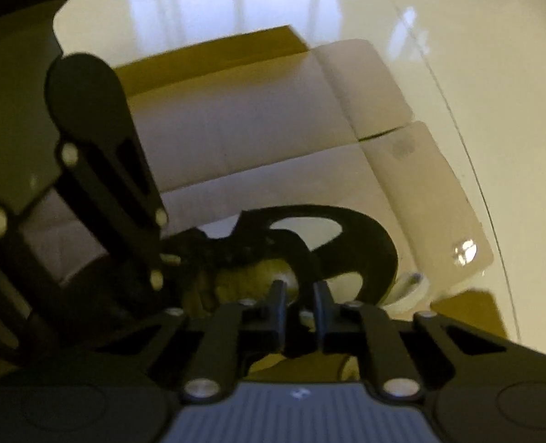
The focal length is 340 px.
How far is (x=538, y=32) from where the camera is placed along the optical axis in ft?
1.355

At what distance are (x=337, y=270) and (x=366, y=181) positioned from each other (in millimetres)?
121

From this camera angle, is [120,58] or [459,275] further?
[120,58]

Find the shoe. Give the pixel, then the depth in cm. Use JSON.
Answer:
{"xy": [352, 234], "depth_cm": 20.0}

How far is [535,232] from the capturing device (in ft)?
0.887

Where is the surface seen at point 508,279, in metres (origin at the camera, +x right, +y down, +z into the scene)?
(0.212, 0.055, 0.254)

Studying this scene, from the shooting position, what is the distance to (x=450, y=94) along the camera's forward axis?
33.4 cm

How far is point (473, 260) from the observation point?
0.238 meters

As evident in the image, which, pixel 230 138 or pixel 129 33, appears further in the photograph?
pixel 129 33

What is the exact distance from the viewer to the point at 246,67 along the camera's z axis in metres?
0.335

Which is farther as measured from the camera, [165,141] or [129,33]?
[129,33]

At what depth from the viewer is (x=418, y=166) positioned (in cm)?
27.5

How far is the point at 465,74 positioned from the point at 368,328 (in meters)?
0.401

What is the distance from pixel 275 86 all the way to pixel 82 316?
0.942ft

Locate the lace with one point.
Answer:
[407,284]

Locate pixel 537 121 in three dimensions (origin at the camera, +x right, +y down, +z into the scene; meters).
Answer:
(0.334, -0.126, 0.325)

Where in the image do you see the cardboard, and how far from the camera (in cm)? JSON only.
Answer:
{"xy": [270, 139], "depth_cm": 30.1}

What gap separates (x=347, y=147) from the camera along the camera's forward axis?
0.297 meters

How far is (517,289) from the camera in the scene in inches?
9.83

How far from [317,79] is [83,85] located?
260 millimetres
